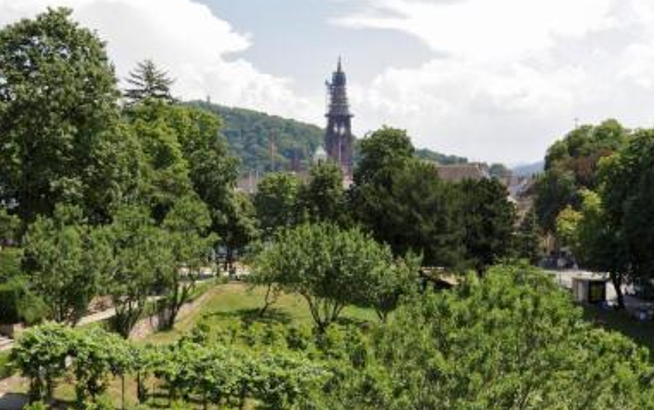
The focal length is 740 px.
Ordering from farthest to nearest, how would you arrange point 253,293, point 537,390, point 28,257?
point 253,293
point 28,257
point 537,390

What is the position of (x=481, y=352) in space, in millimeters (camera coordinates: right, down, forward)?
(2590, 2476, 12290)

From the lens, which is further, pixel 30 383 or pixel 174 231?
pixel 174 231

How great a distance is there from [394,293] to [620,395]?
2571 centimetres

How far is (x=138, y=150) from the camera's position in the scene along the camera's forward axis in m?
42.3

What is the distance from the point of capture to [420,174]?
5445 cm

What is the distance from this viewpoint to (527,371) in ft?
41.5

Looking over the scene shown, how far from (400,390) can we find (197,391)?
12195 millimetres

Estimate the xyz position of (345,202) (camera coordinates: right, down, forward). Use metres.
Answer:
(1.71, -0.20, 70.15)

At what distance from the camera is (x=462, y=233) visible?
51.9 meters

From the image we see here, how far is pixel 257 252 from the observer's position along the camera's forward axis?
42.7m

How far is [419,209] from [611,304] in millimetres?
19374

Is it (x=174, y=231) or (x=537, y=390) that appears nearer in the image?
(x=537, y=390)

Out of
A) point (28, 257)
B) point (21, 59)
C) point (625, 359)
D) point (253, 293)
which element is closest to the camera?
point (625, 359)

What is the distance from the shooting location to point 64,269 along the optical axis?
24974 millimetres

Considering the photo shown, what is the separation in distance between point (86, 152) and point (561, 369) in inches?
1083

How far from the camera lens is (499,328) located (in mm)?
14080

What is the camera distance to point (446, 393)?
11.4 m

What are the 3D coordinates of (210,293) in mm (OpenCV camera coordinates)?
(-8183, 6270, 52039)

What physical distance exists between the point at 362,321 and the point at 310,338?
10747 millimetres

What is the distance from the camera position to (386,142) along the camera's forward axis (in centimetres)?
7153

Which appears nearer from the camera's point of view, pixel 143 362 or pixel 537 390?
pixel 537 390

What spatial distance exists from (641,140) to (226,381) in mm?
40038
